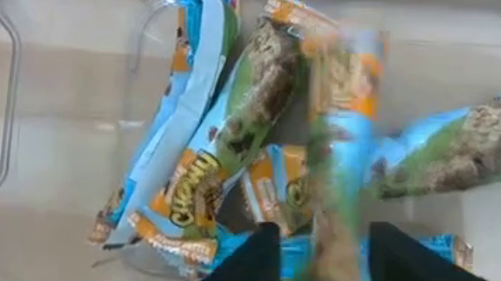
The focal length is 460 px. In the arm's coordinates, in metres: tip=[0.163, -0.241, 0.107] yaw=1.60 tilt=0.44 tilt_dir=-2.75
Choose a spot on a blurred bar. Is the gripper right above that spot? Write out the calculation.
Blurred bar: at (333, 186)
Spot straight below the gripper: (348, 223)
Offset right in the image ≈ -0.006 m
Offset up in the image ≈ 0.015 m
Image right, in the arm's axes = (cos(yaw), sin(yaw)) = (cos(1.60), sin(1.60)) = (-0.029, 1.000)
Image up, in the arm's axes = (-sin(yaw), cos(yaw)) = (-1.000, -0.029)
Move = offset right * image right + offset up * image up = -0.006 * (-0.029, 1.000) + 0.015 * (-1.000, -0.029) = (-0.015, -0.006) m
Target = tip + move = (0.163, -0.241) + (-0.015, -0.006) = (0.148, -0.247) m
Length of the move = sqrt((-0.015)^2 + (-0.006)^2) = 0.016 m
Lined up (within 0.02 m)? 0.016 < 0.02, so yes
